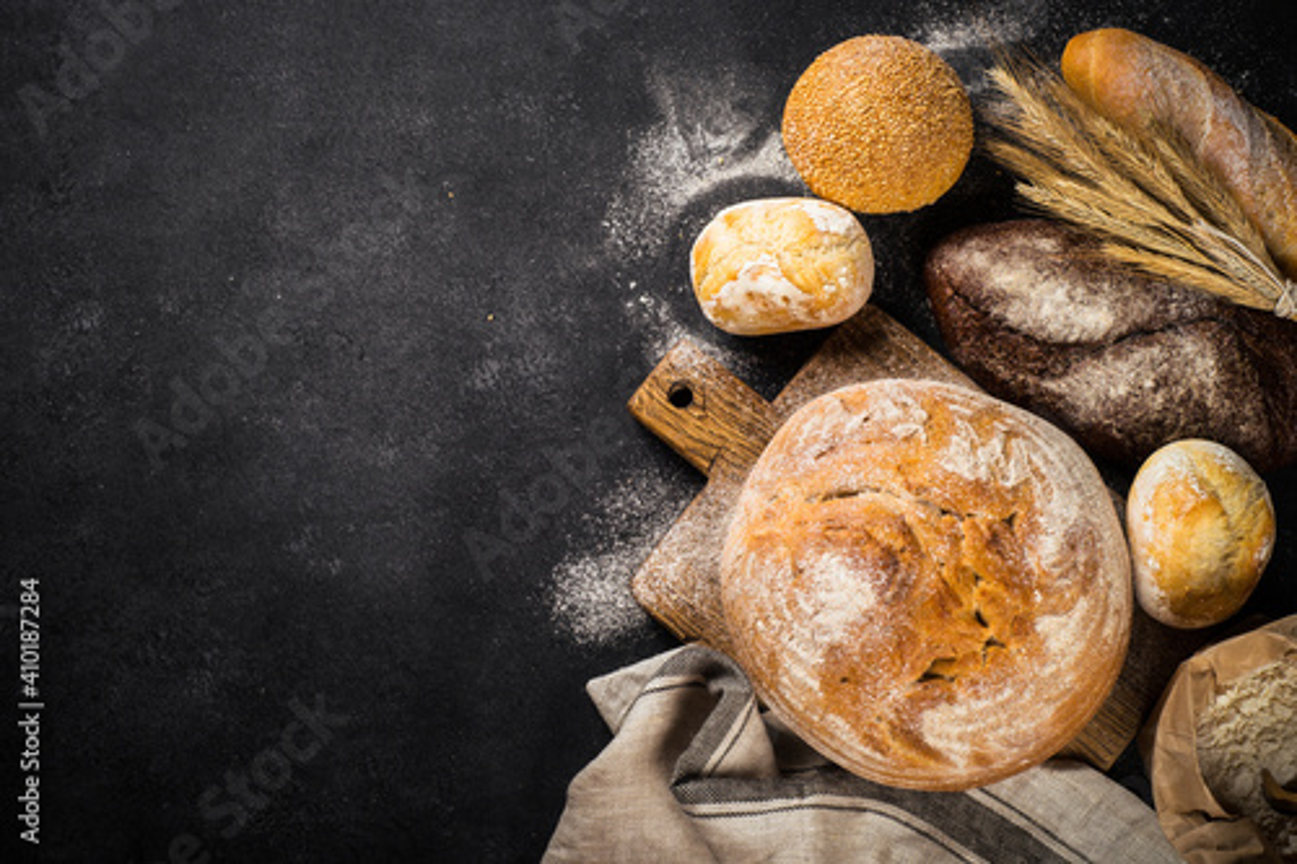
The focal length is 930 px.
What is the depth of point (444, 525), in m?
0.626
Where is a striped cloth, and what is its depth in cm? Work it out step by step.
Location: (800, 797)
Edge pixels: (587, 766), (1173, 849)
Span in the image = sqrt((1173 - 587)^2 + (849 - 766)^2) = 592 px
Real span: about 35.0 cm
Distance = focal length * real span / span in the image = 930 * 35.0 / 592 = 55.0 cm
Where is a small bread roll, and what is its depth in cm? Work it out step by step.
Location: (878, 125)
Edge pixels: (784, 118), (971, 133)
Span in the image = sqrt((971 - 784)^2 + (133 - 118)^2) = 188 px
Real span: about 10.9 cm
Distance = focal length * real span / span in the image = 930 * 10.9 / 188 = 53.9 cm
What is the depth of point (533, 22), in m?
0.636
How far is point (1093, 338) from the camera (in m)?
0.530
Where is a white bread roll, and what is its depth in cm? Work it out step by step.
Location: (1197, 533)
Edge pixels: (1191, 626), (1202, 442)
Span in the image = sqrt((1202 - 1191)^2 + (626 - 442)^2) = 184 px
Real span: about 10.1 cm
Distance = focal length * real span / span in the image = 930 * 10.1 / 184 = 51.0 cm
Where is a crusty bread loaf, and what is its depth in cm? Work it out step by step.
Location: (924, 585)
Edge pixels: (774, 439), (1075, 730)
Span in the image = sqrt((1075 - 774)^2 + (730 - 439)^2) = 419 px
Real span: about 20.5 cm
Distance = focal length * real span / span in the image = 930 * 20.5 / 419 = 45.5 cm
